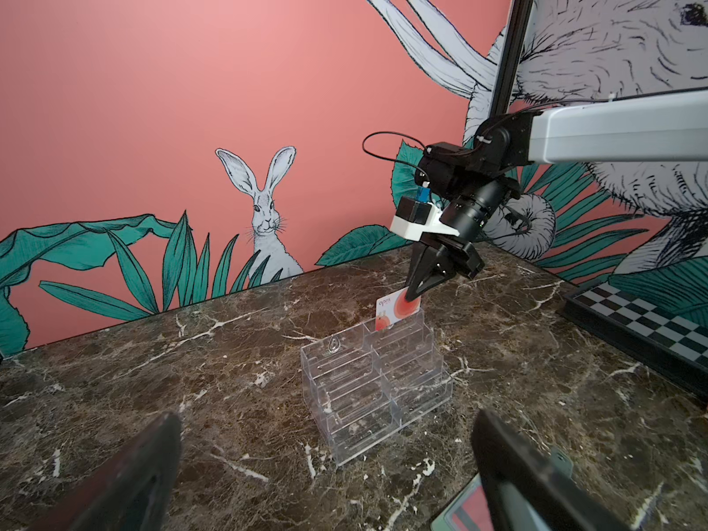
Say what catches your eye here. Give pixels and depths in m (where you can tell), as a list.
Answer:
- clear acrylic tiered stand (371, 386)
- black-and-white checkered board (665, 331): 0.558 m

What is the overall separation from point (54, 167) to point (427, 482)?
691mm

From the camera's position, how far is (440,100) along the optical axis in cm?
77.8

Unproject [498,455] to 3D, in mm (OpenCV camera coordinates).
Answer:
(39, 48, 87)

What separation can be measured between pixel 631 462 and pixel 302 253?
63.1cm

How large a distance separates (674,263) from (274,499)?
2.688 ft

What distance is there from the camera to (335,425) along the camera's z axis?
41.6cm

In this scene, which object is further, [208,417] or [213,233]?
[213,233]

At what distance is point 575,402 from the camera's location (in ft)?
1.569

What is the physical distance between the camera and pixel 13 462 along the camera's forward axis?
339mm

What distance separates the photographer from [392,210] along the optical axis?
843 millimetres

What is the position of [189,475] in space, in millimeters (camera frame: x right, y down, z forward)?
(-201, 238, 349)

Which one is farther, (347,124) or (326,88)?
(347,124)

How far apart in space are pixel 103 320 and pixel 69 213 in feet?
0.684

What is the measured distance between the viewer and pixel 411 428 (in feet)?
1.393

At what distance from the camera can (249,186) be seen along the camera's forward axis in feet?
1.998

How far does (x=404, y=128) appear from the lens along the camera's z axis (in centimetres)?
75.5

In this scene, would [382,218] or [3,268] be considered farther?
[382,218]
